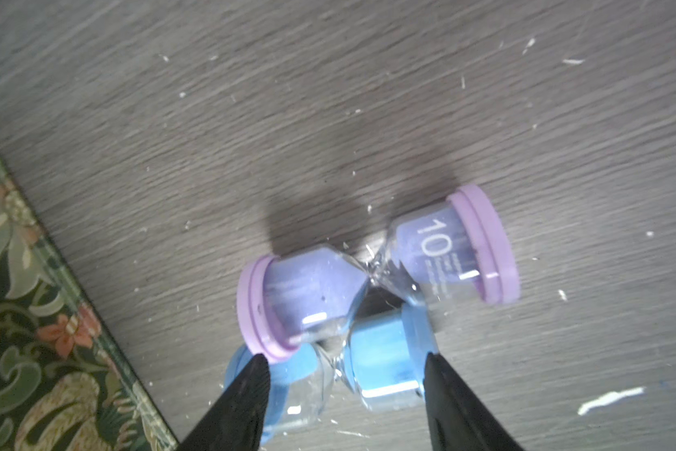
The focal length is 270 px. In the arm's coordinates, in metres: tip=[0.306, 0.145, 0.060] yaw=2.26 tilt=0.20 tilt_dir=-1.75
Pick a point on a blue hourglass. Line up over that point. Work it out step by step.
Blue hourglass: pixel (381, 366)
Going straight down, the gripper lands at: (371, 283)
Gap right in the image ≈ 0.007 m
Gap up in the image ≈ -0.020 m
Image right, in the arm's axes = (cos(yaw), sin(yaw)) = (cos(2.26), sin(2.26)) = (-0.636, 0.772)
Image up, in the arm's axes = (-sin(yaw), cos(yaw)) = (-0.772, -0.636)
Move = gap right × image right + gap up × image up = 0.007 × (-0.636, 0.772) + (-0.020) × (-0.772, -0.636) = (0.011, 0.018) m
New position = tip + move = (0.306, 0.145) + (0.011, 0.018) = (0.317, 0.163) m
Distance to move = √(0.011² + 0.018²) = 0.021 m
Already lined up (within 0.02 m)? 0.021 ≥ 0.02, so no
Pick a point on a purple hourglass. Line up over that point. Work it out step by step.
Purple hourglass: pixel (309, 291)
Going straight down, the gripper lands at: (371, 283)
Gap right in the image ≈ -0.023 m
Gap up in the image ≈ 0.013 m (measured in the arm's xy plane; from this camera angle, the point appears below the landing spot)
Image right, in the arm's axes = (cos(yaw), sin(yaw)) = (cos(2.26), sin(2.26)) = (-0.636, 0.772)
Image up, in the arm's axes = (-sin(yaw), cos(yaw)) = (-0.772, -0.636)
Move = gap right × image right + gap up × image up = -0.023 × (-0.636, 0.772) + 0.013 × (-0.772, -0.636) = (0.005, -0.026) m
New position = tip + move = (0.306, 0.145) + (0.005, -0.026) = (0.311, 0.119) m
Distance to move = √(0.005² + (-0.026)²) = 0.026 m
Already lined up (within 0.02 m)? 0.026 ≥ 0.02, so no
